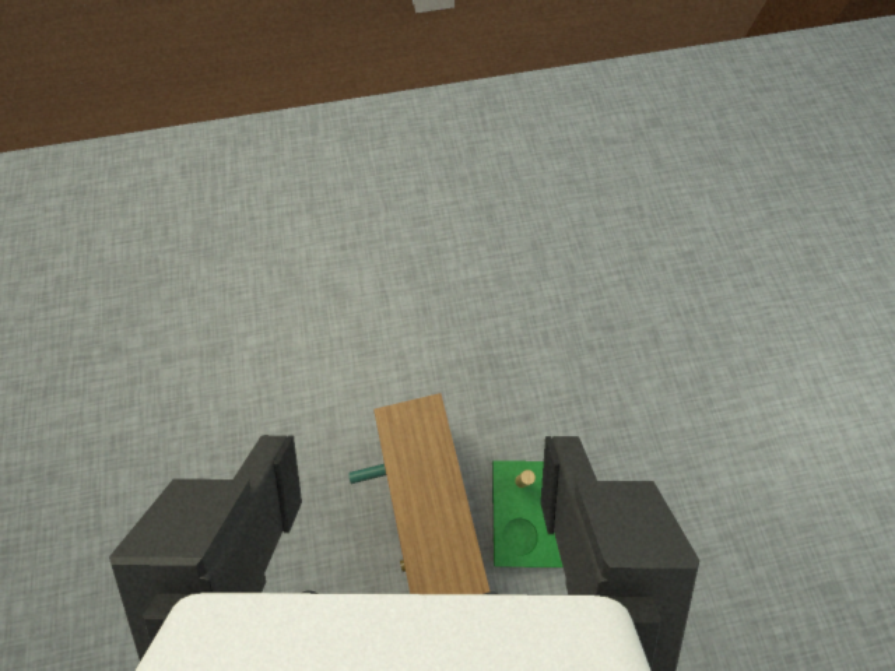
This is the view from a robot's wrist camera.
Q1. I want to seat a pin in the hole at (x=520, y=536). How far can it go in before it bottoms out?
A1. Around 0.007 metres.

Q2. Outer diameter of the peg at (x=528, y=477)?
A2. Around 0.012 metres.

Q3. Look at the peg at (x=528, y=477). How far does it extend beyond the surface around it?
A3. Around 0.044 metres.

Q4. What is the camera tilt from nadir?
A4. Around 20 deg.

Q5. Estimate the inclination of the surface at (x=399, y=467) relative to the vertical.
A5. Around 90 deg.

